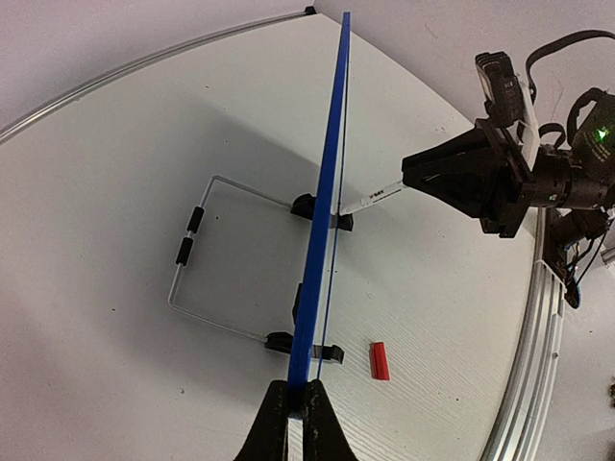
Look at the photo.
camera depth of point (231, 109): 43.4 centimeters
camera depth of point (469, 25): 56.4 centimeters
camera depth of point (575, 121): 20.4 centimeters
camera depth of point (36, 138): 31.3 centimeters
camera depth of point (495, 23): 52.4 centimeters
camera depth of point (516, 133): 21.7 centimeters
